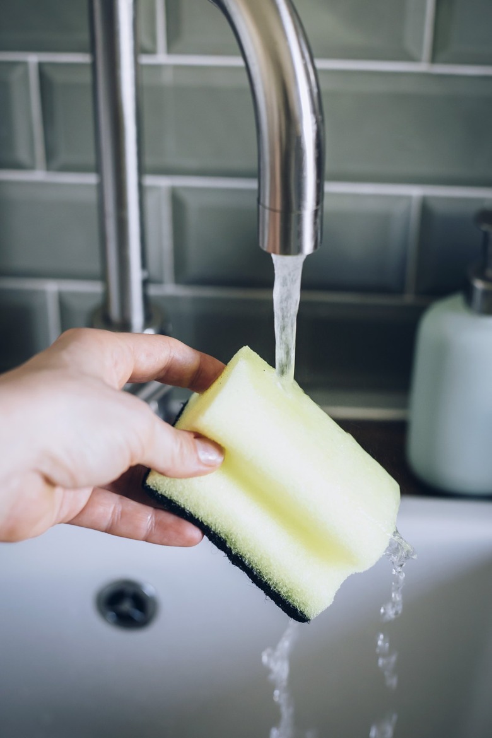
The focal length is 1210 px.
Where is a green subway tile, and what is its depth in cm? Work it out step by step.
Pixel: (332, 267)
Endpoints: (175, 236), (405, 247)
Size in the image = sqrt((405 - 175)^2 + (247 - 236)^2) = 230 px
Actual size ≈ 13.0 cm
Distance = focal length * actual size / size in the image = 1210 * 13.0 / 230 = 68.4 cm
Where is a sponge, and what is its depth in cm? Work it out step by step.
Pixel: (282, 487)
Endpoints: (211, 386), (346, 576)
Size in the image = sqrt((346 - 211)^2 + (576 - 386)^2) = 233 px
Actual size ≈ 9.8 cm
Distance = focal length * actual size / size in the image = 1210 * 9.8 / 233 = 50.9 cm
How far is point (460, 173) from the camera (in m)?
0.661
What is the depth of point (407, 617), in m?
0.631
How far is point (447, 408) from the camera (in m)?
0.639
